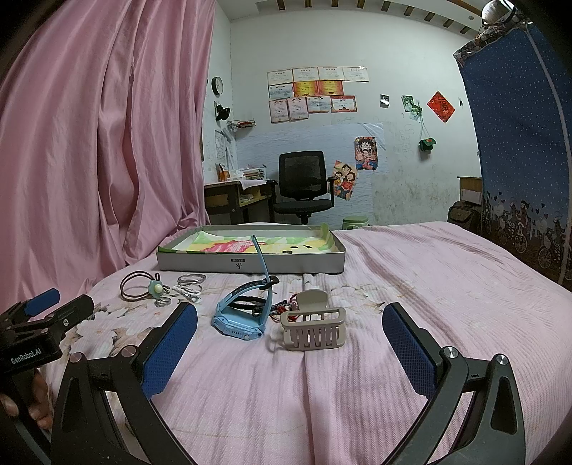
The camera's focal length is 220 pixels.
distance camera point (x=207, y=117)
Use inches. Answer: Somewhere near 62.0 in.
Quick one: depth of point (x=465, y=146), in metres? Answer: 1.861 m or so.
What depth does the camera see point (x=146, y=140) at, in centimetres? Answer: About 80.3 cm from the camera.
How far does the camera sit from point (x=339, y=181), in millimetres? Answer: Around 2223 mm.
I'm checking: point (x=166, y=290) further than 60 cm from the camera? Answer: no
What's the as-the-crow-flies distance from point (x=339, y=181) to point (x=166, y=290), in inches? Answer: Roughly 86.6 in in a straight line.
